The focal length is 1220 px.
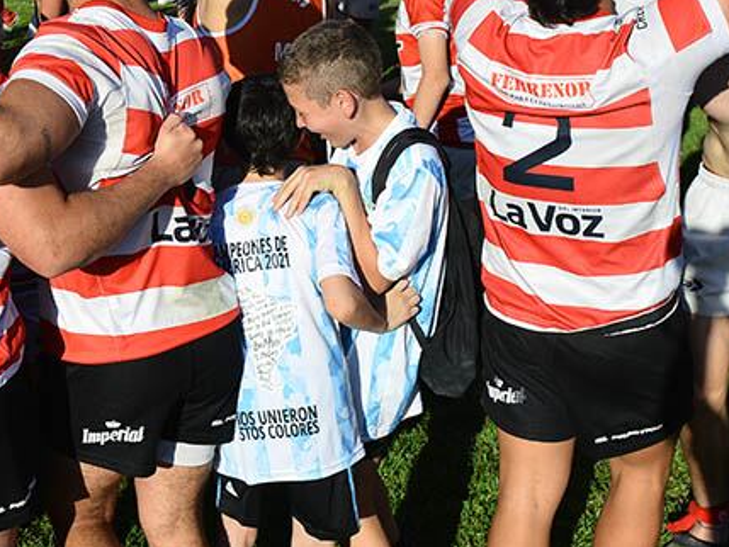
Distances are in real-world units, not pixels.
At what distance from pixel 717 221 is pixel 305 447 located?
1.92 m

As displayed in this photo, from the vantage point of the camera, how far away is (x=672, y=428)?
3836mm

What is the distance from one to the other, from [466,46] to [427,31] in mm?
2166

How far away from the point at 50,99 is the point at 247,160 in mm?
885

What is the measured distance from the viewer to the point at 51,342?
10.8 feet

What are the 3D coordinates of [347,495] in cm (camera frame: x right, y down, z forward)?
(-6, 64, 365)

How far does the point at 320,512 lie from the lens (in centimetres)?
365

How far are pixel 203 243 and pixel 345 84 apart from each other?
71 cm

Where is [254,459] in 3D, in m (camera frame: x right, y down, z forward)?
(-0.32, 0.53, 3.56)

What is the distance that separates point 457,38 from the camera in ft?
12.0

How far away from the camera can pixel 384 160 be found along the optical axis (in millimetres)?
3724

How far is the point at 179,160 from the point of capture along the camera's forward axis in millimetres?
2932

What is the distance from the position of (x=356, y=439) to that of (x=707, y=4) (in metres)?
1.54

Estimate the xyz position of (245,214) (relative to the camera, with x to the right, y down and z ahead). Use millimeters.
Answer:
(-341, -167, 3482)

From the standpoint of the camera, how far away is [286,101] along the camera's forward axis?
3.53m

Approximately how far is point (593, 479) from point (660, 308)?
1.92 meters

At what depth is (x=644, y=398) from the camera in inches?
147

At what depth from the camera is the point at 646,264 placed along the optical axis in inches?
143

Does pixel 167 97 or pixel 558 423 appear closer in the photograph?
pixel 167 97
